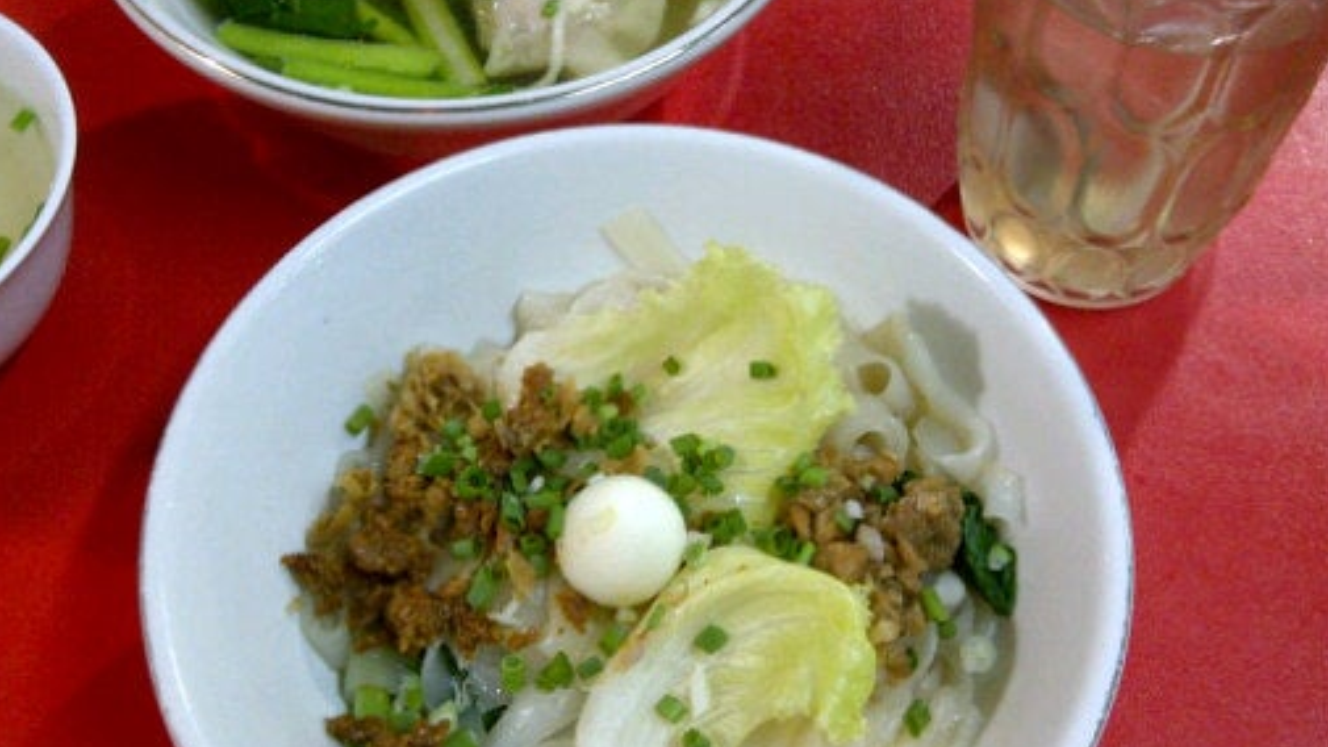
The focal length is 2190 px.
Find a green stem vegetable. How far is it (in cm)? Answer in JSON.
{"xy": [345, 61], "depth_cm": 46.6}
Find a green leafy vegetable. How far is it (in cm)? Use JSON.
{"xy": [713, 366], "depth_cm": 40.1}
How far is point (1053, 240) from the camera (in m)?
0.441
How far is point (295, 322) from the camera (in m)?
0.389
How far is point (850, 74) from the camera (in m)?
0.487
